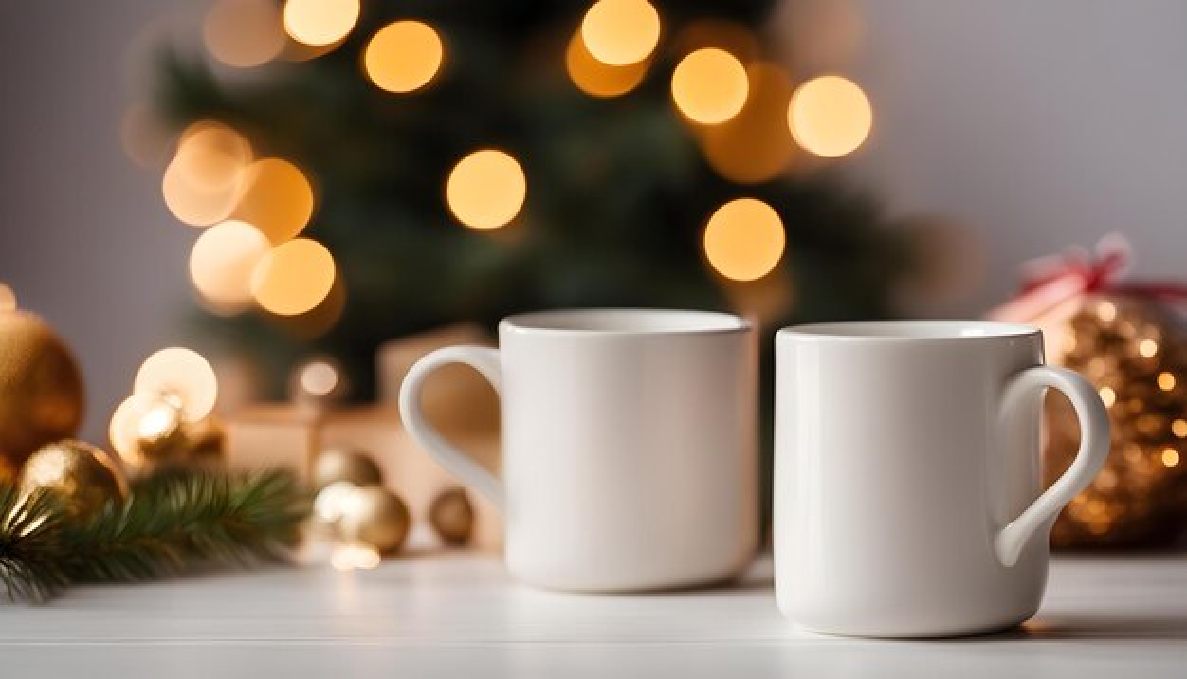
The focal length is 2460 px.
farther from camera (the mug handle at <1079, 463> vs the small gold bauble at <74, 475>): small gold bauble
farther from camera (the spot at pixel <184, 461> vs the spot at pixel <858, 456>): spot at pixel <184, 461>
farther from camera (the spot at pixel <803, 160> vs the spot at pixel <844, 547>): spot at pixel <803, 160>
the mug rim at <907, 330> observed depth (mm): 851
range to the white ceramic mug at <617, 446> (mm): 868
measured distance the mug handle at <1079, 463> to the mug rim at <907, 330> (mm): 94
